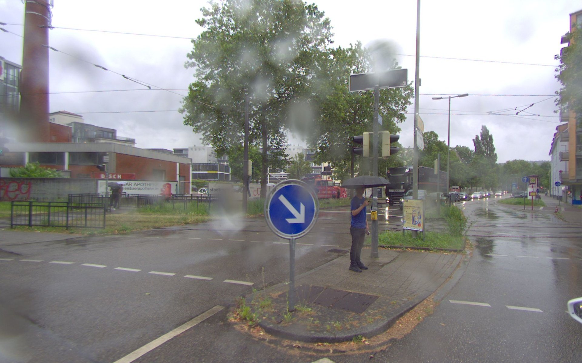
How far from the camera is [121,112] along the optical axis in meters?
18.5

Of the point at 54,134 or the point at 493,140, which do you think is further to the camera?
the point at 54,134

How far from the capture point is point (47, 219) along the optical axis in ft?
35.6

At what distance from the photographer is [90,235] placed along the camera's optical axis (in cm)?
997

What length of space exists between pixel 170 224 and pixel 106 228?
2.29 meters

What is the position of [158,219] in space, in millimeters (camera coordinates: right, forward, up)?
(-6028, 13398, -1546)

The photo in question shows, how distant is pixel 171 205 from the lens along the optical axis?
1784 centimetres

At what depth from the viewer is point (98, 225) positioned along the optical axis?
10.5 m

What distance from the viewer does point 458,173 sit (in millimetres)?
70148

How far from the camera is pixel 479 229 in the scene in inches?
486

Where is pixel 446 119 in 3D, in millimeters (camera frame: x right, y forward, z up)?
(11054, 21543, 4502)

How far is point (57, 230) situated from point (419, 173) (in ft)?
39.3

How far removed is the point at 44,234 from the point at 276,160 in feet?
48.3

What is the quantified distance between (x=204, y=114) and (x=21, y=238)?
58.3ft

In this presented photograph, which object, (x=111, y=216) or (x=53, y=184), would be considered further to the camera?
(x=53, y=184)

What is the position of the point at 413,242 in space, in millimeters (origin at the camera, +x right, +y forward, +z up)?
(3342, 8297, -1583)

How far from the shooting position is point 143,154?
30863mm

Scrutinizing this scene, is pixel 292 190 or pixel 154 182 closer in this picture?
pixel 292 190

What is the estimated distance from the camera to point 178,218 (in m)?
13.6

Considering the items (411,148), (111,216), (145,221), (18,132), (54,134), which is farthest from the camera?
(54,134)

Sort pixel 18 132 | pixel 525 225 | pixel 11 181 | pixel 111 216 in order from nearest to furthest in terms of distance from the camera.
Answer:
pixel 111 216 → pixel 11 181 → pixel 525 225 → pixel 18 132

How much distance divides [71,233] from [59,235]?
426mm

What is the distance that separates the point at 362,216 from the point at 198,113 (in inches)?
795
